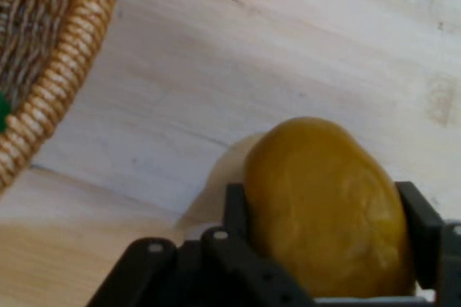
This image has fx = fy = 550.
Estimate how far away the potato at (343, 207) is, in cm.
16.0
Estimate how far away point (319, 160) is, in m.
0.170
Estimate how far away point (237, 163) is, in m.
0.222
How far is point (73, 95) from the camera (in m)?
0.148
